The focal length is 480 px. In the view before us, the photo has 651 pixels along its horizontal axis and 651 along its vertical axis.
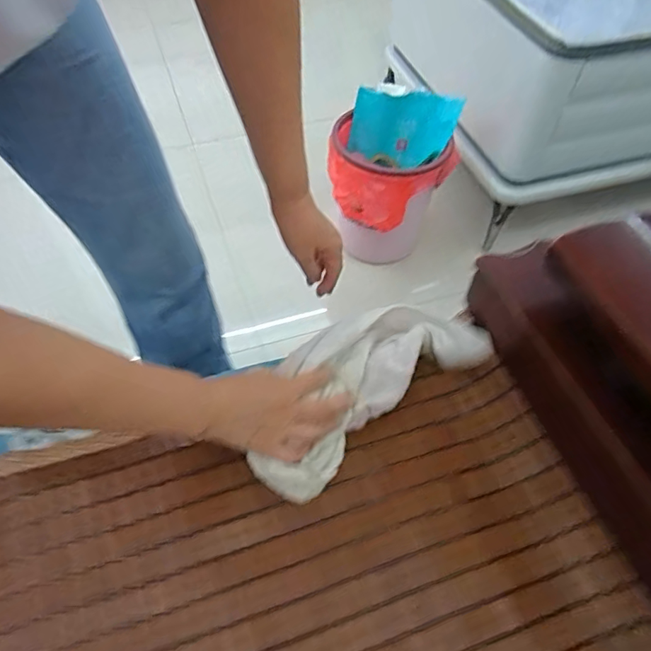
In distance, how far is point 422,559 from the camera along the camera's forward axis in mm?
441

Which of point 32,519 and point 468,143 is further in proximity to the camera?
point 468,143

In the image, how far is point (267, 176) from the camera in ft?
1.693

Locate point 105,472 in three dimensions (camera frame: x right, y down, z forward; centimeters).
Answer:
(-23.4, 15.9, 48.5)

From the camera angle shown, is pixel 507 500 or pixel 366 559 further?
pixel 507 500

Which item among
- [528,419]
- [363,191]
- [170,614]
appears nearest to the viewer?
[170,614]

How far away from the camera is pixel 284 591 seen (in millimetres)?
412

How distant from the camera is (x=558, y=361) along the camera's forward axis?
1.538 ft

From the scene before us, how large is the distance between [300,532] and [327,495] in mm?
47

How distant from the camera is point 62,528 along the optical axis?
0.440 m

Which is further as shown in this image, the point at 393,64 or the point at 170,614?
the point at 393,64

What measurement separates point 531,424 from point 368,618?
26.6cm

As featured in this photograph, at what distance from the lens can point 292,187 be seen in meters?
0.505

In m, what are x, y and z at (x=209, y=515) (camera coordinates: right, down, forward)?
(-0.115, 0.193, 0.452)

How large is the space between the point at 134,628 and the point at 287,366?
0.948 feet

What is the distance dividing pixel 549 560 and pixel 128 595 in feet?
1.327

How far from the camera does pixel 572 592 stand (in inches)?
16.72

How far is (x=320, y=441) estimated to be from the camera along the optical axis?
19.13 inches

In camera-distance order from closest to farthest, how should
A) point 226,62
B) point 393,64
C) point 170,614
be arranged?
point 170,614
point 226,62
point 393,64

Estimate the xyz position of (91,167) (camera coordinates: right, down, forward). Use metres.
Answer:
(-0.254, -0.166, 0.539)

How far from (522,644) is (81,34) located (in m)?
0.715

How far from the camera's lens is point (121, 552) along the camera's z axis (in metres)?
0.429

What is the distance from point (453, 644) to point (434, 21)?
1565 millimetres
